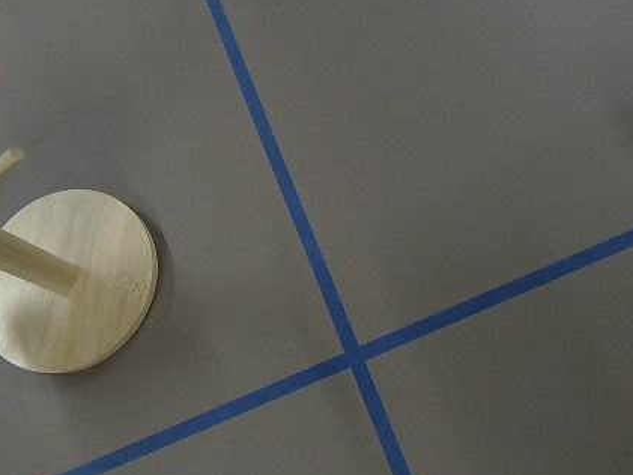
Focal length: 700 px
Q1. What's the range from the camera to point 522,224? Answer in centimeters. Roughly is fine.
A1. 46

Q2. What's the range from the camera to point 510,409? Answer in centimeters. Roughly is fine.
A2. 43

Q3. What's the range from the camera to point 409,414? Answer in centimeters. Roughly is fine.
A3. 44

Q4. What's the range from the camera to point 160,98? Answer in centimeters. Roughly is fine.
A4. 53

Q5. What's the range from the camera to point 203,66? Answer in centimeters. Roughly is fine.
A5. 53

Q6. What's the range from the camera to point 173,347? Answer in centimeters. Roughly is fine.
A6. 47

